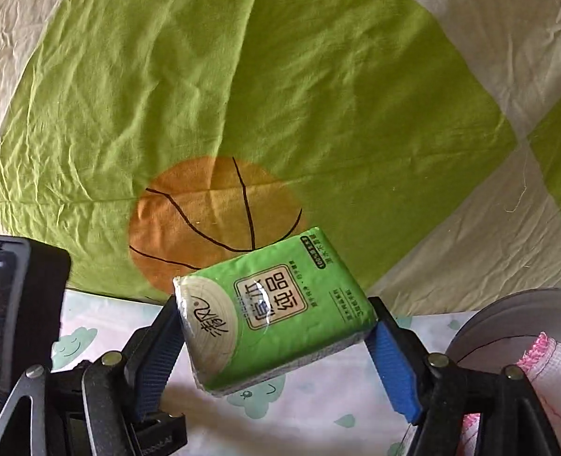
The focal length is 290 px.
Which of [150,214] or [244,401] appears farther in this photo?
[150,214]

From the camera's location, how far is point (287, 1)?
0.435 ft

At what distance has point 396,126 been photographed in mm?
163

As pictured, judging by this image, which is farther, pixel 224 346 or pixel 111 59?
pixel 111 59

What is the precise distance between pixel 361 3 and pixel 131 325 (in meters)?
0.331

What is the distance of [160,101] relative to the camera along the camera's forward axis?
0.163 m

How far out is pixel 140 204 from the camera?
0.646 ft

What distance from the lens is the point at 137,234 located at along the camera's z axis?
0.691 ft

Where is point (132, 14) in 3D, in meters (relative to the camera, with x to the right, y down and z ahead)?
(-0.100, -0.146, 0.137)

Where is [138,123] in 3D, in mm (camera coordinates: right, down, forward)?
(-96, -71, 169)

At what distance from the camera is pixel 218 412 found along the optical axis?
16.9cm

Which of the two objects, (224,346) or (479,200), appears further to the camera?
(479,200)

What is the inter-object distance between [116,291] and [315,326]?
25.5cm

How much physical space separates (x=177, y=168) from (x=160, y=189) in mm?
22

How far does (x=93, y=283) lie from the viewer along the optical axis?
0.855 ft

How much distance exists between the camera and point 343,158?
0.175 metres

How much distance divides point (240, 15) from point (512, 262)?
12.72 inches

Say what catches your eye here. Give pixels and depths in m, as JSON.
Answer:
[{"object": "green pocket tissue pack", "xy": [277, 315], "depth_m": 0.096}]
